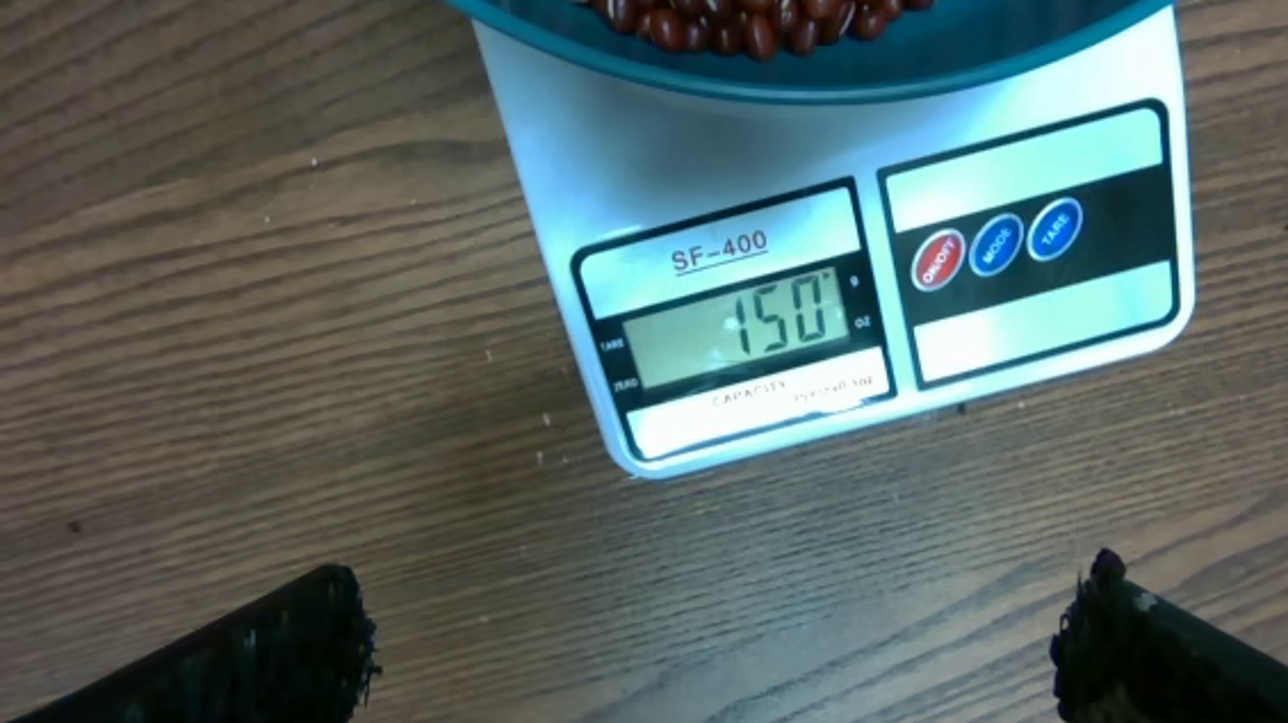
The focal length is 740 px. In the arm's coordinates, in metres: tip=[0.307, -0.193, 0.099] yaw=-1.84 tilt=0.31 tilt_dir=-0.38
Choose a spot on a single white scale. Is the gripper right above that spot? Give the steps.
Single white scale: at (1026, 313)
Where the gripper would land: (716, 428)
Offset right in the image ≈ 0.077 m
Offset up in the image ≈ 0.030 m
Image right, in the arm's axes = (cos(yaw), sin(yaw)) = (cos(-1.84), sin(-1.84)) = (-0.266, -0.964)
Image up, in the arm's axes = (-sin(yaw), cos(yaw)) = (0.964, -0.266)
Move = offset right × image right + offset up × image up = 0.077 × (-0.266, -0.964) + 0.030 × (0.964, -0.266) = (0.008, -0.082) m
Target = tip + move = (0.307, -0.193) + (0.008, -0.082) = (0.315, -0.275) m
Distance to move = √(0.008² + (-0.082)²) = 0.082 m
Lined up (within 0.02 m)? 0.082 ≥ 0.02, so no
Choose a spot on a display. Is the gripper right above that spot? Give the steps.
Display: at (742, 325)
Where the gripper would land: (716, 428)
Offset right in the image ≈ 0.006 m
Offset up in the image ≈ 0.027 m
Image right, in the arm's axes = (cos(yaw), sin(yaw)) = (cos(-1.84), sin(-1.84)) = (-0.266, -0.964)
Image up, in the arm's axes = (-sin(yaw), cos(yaw)) = (0.964, -0.266)
Move = offset right × image right + offset up × image up = 0.006 × (-0.266, -0.964) + 0.027 × (0.964, -0.266) = (0.024, -0.013) m
Target = tip + move = (0.307, -0.193) + (0.024, -0.013) = (0.331, -0.206) m
Distance to move = √(0.024² + (-0.013)²) = 0.027 m
Lined up (within 0.02 m)? 0.027 ≥ 0.02, so no
